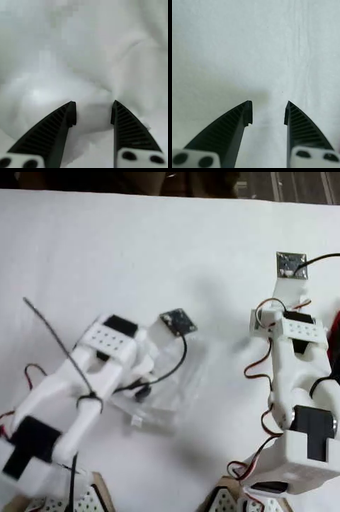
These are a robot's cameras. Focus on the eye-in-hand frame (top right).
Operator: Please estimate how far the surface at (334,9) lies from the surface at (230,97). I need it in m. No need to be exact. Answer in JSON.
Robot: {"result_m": 0.13}
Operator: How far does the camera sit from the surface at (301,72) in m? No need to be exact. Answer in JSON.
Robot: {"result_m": 0.15}
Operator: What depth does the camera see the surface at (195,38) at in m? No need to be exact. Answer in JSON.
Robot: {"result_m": 0.15}
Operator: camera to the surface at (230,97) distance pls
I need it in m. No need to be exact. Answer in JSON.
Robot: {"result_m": 0.16}
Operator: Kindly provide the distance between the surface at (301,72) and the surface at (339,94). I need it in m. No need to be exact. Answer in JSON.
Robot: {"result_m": 0.04}
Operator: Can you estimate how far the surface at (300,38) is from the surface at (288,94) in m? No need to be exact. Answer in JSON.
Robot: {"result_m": 0.05}
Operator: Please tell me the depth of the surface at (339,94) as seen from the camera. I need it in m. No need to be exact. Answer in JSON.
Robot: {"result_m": 0.15}
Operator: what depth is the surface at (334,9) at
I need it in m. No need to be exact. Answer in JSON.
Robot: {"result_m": 0.15}
